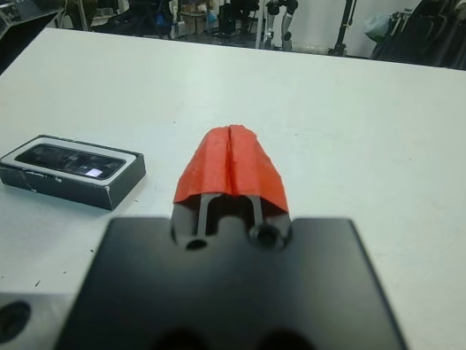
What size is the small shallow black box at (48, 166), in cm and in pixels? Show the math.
Real span ≈ 10.6 cm
Opposite edges: (1, 158), (136, 183)
Apparent span = √((136 - 1)² + (183 - 158)²) = 137 px
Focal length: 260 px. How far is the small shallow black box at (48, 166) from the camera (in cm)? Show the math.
Depth = focal length × real span / apparent span = 260 × 10.6 / 137 = 20.1 cm
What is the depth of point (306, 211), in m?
0.203
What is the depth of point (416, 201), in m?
0.217
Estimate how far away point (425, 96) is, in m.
0.420
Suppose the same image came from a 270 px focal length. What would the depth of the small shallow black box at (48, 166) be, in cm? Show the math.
Depth = focal length × real span / apparent span = 270 × 10.6 / 137 = 20.9 cm
